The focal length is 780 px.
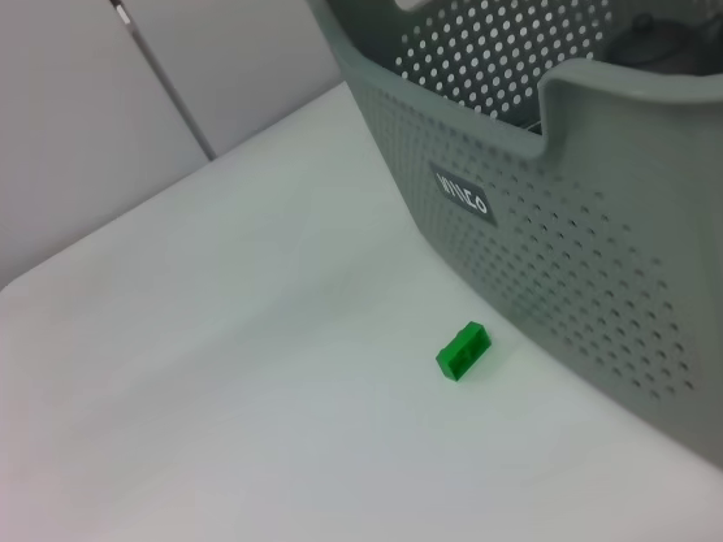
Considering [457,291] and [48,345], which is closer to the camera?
[457,291]

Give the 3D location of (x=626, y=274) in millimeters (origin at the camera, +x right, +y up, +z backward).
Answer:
(94, -1, -279)

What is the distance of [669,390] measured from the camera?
30.8 cm

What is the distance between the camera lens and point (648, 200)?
0.24 metres

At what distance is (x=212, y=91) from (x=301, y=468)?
47.2cm

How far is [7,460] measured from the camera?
550 mm

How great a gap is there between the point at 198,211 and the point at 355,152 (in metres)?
0.16

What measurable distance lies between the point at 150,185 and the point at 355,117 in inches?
8.78

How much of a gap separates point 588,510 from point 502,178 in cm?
14.7

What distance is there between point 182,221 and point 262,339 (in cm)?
23.6

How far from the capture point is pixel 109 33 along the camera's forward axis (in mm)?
724

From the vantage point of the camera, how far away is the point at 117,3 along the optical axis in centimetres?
71.5

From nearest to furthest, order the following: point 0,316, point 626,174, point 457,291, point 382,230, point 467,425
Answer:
point 626,174 < point 467,425 < point 457,291 < point 382,230 < point 0,316

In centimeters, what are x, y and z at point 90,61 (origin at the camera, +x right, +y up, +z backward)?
(-24.6, 19.1, -72.7)

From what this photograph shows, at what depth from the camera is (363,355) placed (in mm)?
477

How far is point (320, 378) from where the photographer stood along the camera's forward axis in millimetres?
477

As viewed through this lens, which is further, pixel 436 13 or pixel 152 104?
pixel 152 104

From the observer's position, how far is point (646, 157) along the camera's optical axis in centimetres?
22.4

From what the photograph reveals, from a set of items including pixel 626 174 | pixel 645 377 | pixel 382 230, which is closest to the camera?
pixel 626 174

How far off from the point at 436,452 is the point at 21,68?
1.747 ft

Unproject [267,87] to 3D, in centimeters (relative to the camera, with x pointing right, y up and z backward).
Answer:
(-9.6, 18.6, -80.6)

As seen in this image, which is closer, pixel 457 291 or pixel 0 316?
pixel 457 291

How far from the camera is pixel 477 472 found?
0.38 m
